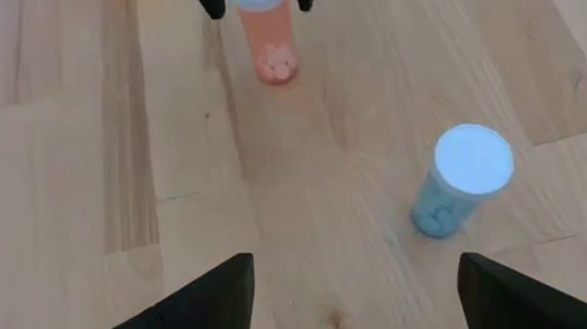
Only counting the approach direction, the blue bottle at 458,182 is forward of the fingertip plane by 3.6cm.
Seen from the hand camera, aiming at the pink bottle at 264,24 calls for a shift up.
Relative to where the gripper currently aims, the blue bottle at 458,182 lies 3.6cm right and 1.1cm up.
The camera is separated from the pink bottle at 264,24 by 18.7cm.
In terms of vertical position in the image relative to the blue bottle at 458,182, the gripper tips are further down.
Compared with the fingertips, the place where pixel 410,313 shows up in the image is lower.
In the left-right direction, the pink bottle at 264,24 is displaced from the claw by 3.3cm left.
